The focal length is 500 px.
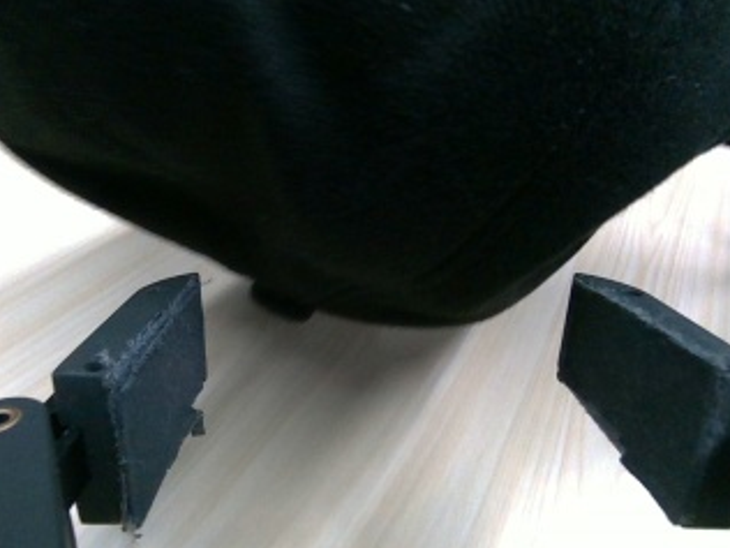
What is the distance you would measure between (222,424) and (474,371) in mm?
120

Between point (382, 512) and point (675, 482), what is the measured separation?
0.134m

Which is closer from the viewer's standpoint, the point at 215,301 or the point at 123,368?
the point at 123,368

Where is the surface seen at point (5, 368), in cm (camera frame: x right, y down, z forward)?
(-16.3, 4.3, 21.8)

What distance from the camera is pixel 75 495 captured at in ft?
0.213

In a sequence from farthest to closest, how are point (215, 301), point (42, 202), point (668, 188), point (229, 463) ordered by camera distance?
point (668, 188)
point (42, 202)
point (215, 301)
point (229, 463)

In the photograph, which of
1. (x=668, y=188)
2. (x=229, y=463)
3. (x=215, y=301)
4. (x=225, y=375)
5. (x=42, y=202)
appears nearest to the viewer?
(x=229, y=463)

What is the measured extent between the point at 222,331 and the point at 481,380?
129mm

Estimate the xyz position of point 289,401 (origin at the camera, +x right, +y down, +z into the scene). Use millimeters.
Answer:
(-34, 57, 222)

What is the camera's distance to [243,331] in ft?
0.822

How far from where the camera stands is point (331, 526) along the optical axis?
0.595 feet

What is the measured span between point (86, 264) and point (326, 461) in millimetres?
181

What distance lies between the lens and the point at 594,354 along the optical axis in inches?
3.57

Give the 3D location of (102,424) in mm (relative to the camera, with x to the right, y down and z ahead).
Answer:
(-35, 20, 64)

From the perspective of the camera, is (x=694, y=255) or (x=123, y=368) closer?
(x=123, y=368)

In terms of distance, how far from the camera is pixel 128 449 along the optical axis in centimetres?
6.7

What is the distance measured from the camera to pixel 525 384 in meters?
0.242

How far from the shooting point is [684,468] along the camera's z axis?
0.072 m

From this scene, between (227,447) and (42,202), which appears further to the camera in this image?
(42,202)

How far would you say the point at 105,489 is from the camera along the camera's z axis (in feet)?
0.220

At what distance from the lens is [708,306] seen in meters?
0.301

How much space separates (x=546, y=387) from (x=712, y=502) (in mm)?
176

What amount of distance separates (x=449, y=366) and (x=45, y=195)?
28.9 cm
